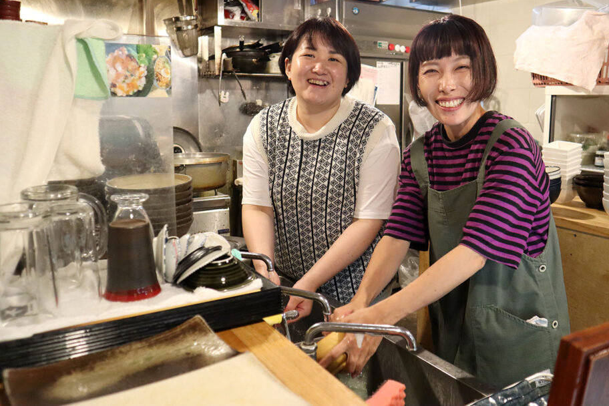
From where this photo was taken, how far away is the glass of dark liquid seen at <130, 252>? In feet, please. Digits only. 3.9
How far from the camera would you say the white hanging towel seen at <567, 49> is? In feet, please. Digits only. 8.1
Please estimate the real-world length of the glass of dark liquid seen at <130, 252>, taking its longest visible dimension. In feet, please. Digits only. 0.6
